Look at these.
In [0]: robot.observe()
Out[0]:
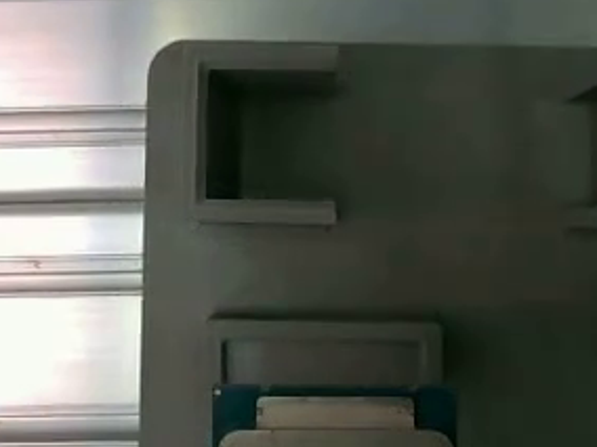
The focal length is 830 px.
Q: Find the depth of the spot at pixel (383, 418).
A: ~151 mm.
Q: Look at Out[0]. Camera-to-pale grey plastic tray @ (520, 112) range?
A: ~215 mm.
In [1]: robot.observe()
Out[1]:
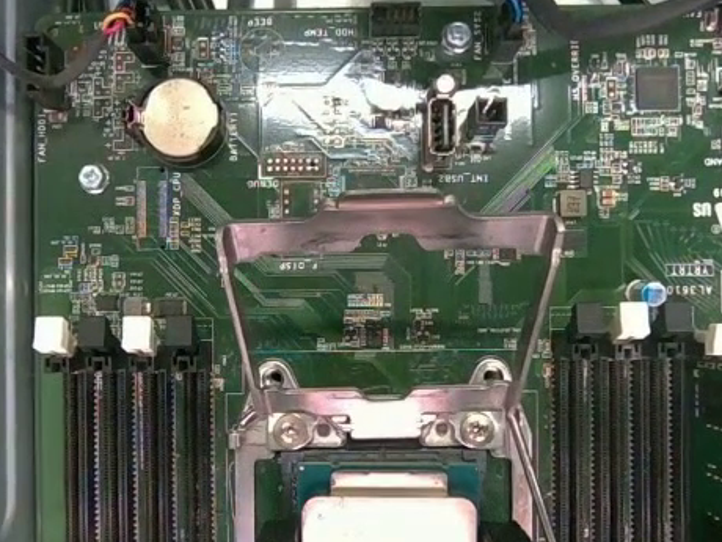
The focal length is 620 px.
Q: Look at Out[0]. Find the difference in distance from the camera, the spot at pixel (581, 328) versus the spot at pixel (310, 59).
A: ~39 mm.
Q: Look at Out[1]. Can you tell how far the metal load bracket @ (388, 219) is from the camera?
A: ~161 mm.
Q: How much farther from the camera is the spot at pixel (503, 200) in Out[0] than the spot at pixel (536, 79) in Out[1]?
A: 51 mm.
